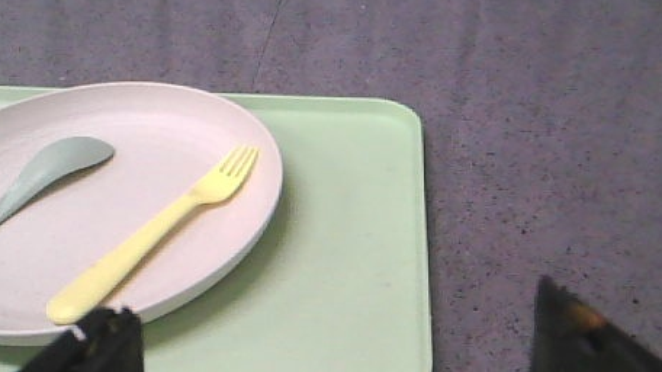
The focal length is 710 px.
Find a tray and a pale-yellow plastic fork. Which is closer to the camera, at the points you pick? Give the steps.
Tray: at (314, 334), depth ~ 35.4 cm
Pale-yellow plastic fork: at (221, 182), depth ~ 44.2 cm
Comparison: 35.4 < 44.2
Answer: tray
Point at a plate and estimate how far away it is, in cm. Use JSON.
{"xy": [169, 131], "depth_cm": 49.3}
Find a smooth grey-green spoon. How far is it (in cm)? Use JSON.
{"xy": [68, 156], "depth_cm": 45.4}
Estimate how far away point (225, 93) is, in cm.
55.9
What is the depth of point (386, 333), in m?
0.35
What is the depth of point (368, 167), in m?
0.47
